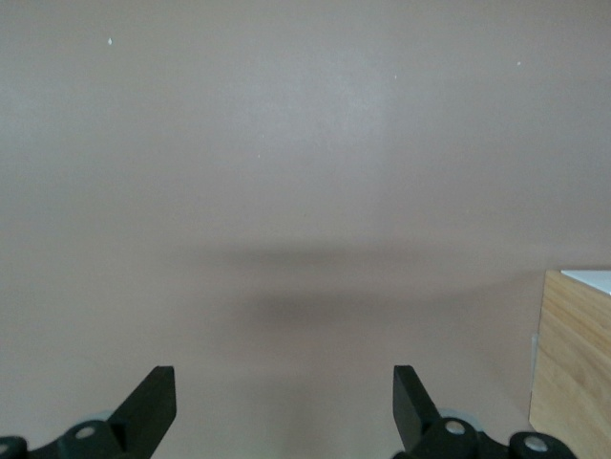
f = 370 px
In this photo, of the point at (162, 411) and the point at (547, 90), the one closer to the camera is the point at (162, 411).
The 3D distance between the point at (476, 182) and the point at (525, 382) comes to 33 centimetres.
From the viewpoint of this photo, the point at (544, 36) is 49 centimetres away.
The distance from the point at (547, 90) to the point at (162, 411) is 59 centimetres.
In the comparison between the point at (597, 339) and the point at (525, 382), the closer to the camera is the point at (597, 339).
